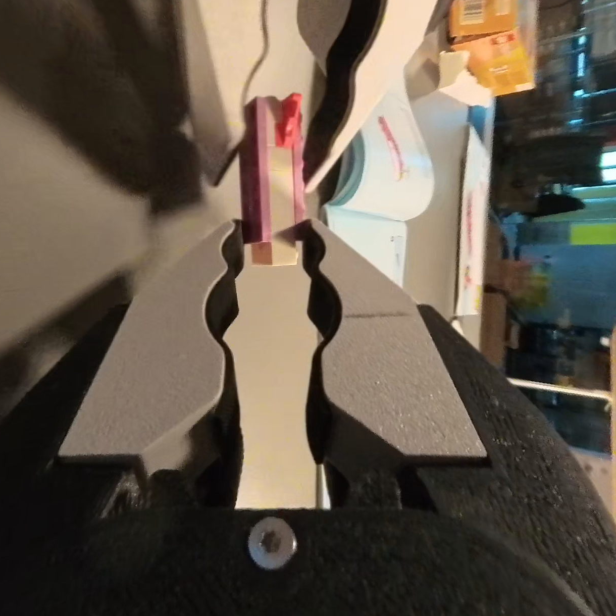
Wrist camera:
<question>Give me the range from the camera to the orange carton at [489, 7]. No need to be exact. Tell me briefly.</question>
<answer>It's 15 inches away.</answer>
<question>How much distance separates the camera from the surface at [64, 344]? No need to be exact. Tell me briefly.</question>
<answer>Close to 4 inches.</answer>
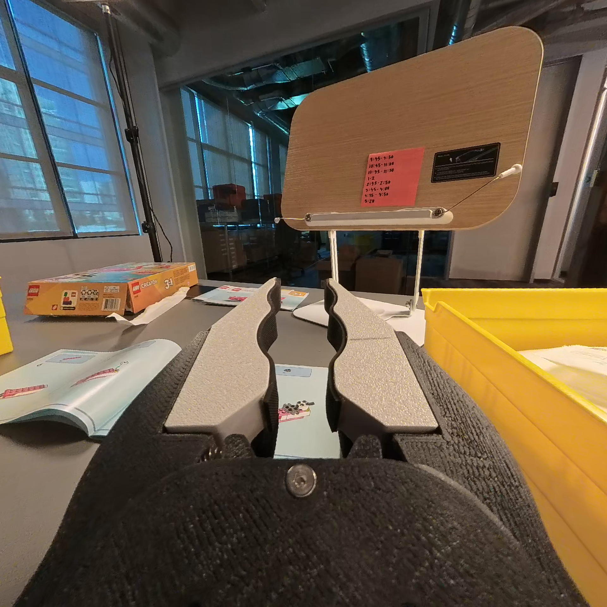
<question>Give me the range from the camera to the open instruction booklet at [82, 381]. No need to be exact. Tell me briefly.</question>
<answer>It's 9 inches away.</answer>
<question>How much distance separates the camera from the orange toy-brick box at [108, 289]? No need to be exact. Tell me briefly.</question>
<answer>Close to 18 inches.</answer>
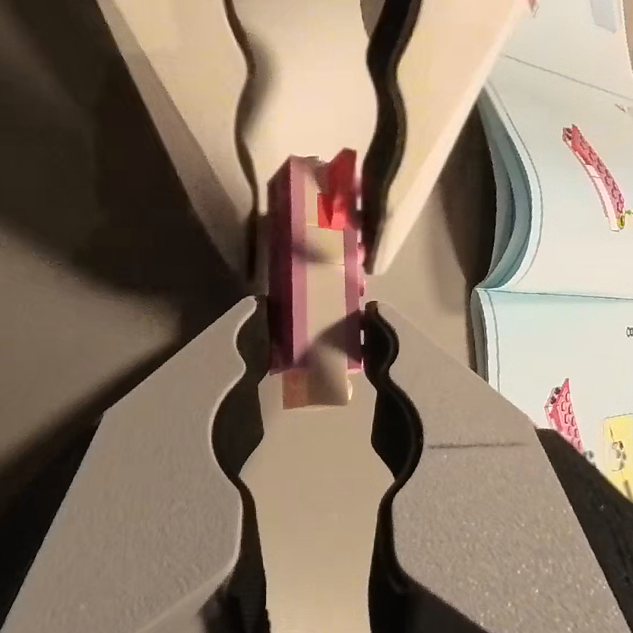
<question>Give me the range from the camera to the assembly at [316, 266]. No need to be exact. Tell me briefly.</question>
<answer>It's 5 inches away.</answer>
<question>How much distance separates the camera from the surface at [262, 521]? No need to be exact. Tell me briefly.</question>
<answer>Close to 6 inches.</answer>
